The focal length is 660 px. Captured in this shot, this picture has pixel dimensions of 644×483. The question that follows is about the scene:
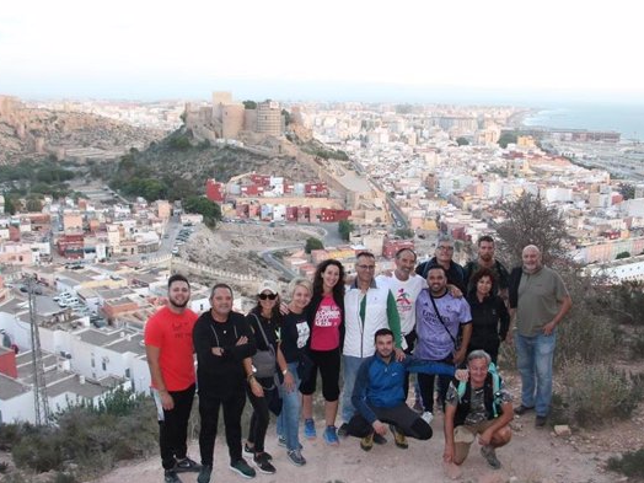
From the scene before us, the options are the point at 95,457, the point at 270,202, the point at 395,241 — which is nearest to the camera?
the point at 95,457

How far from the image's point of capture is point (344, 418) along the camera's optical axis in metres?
3.87

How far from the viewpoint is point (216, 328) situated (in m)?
3.14

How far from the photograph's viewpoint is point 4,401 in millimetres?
9401

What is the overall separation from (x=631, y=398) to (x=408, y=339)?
1441 mm

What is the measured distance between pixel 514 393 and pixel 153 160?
4345cm

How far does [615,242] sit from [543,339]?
31983 millimetres

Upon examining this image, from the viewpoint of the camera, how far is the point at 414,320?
12.3 feet

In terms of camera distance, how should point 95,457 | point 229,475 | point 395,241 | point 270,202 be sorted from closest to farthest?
point 229,475, point 95,457, point 395,241, point 270,202

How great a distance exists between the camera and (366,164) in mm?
70975

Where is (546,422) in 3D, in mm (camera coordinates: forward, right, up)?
(3855, 1310, -1055)

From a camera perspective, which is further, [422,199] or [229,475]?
[422,199]

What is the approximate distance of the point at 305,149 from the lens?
1825 inches

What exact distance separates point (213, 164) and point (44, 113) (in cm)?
3144

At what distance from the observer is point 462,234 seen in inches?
1291

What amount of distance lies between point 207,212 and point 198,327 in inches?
1223

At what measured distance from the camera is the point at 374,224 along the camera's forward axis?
37.8 m

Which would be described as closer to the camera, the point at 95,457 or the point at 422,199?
the point at 95,457

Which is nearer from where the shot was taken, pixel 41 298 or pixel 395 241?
pixel 41 298

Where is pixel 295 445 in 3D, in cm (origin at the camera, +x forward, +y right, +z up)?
(354, -14, -109)

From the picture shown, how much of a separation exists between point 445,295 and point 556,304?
0.66 metres

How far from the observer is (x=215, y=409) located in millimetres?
3291

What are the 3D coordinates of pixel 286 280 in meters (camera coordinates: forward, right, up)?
(25.13, -1.33, -1.49)
